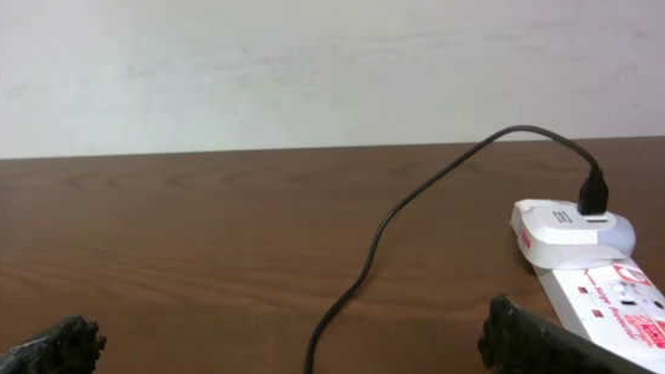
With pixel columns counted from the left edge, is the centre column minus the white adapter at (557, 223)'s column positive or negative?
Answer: negative
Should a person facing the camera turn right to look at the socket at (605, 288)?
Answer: no
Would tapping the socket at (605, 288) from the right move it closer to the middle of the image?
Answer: yes
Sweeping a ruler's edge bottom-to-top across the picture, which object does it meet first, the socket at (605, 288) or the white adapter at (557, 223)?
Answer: the socket
